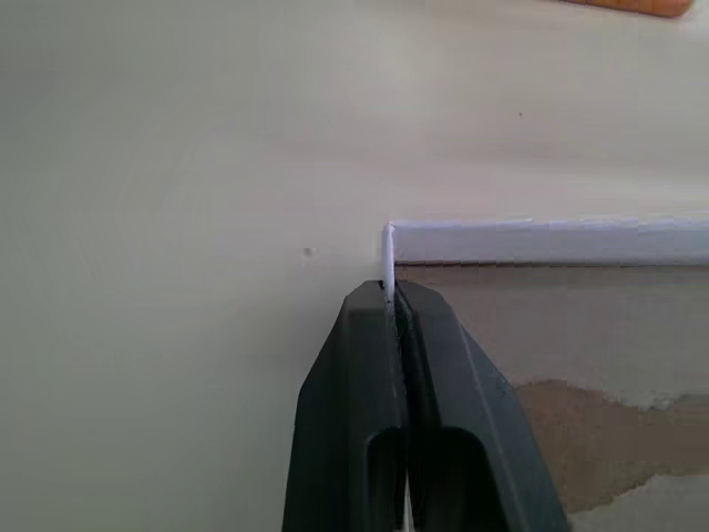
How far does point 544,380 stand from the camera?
0.328ft

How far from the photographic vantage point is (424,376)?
0.204 feet

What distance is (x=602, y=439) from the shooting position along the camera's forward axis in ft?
0.31

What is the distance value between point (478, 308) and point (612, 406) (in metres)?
0.04

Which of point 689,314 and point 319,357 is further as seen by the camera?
point 689,314

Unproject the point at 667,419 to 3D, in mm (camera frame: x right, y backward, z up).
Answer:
(73, -99, -36)

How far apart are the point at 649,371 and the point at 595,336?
1.5cm

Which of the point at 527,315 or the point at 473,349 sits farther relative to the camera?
the point at 527,315

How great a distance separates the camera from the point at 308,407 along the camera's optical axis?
0.06 meters

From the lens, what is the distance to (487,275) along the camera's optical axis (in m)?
0.11

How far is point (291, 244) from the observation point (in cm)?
12.2

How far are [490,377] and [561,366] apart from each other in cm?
4.9

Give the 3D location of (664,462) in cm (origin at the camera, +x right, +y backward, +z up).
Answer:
(6.9, -9.4, -4.3)

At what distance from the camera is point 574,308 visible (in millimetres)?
110

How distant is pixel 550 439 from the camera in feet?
0.30

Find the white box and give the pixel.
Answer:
[533, 236]

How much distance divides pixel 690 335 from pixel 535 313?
1.68 inches
